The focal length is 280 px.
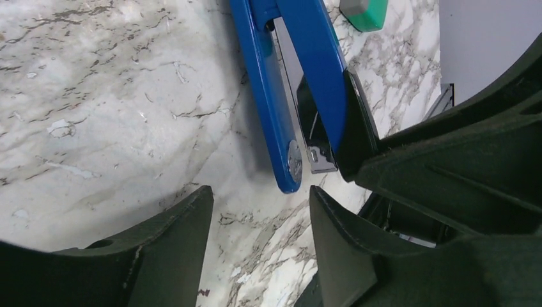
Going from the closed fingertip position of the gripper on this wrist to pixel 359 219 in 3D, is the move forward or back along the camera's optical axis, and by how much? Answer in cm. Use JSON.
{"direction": "back", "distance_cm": 5.3}

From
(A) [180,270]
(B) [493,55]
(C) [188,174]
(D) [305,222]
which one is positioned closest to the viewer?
(A) [180,270]

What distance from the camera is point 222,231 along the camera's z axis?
17.7 cm

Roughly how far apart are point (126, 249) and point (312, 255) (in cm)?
21.8

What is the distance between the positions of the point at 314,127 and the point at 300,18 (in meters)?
0.06

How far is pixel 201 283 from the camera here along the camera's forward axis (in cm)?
17.0

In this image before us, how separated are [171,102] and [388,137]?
0.413 ft

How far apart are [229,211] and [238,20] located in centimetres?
11.4

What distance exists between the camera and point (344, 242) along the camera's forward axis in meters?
0.08

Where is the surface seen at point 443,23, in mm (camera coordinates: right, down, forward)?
(285, -224, 459)

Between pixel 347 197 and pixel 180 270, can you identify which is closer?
pixel 180 270

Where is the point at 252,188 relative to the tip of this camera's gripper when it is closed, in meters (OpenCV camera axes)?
(-0.008, 0.003, 0.042)

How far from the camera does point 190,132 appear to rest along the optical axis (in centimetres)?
15.2

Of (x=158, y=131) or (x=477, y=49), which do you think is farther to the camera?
(x=477, y=49)

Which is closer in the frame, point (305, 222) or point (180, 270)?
point (180, 270)

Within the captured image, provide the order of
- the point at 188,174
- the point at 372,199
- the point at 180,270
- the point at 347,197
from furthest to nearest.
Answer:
the point at 372,199 > the point at 347,197 > the point at 188,174 > the point at 180,270

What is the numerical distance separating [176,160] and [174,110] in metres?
0.03

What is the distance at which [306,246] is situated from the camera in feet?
0.82

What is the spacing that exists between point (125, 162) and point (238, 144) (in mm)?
68

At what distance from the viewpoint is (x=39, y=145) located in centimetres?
10.6

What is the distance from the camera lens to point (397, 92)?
356mm

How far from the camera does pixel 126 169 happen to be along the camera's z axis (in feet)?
0.43

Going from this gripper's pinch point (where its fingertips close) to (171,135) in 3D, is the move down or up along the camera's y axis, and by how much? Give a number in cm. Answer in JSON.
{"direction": "up", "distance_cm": 3.0}

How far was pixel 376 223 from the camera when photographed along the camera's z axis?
13.47 inches

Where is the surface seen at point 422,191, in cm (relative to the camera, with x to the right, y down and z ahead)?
(7.8, 1.8, 14.3)

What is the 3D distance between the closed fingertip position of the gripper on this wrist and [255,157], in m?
0.04

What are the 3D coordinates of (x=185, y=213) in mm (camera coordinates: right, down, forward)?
(-32, 21, 101)
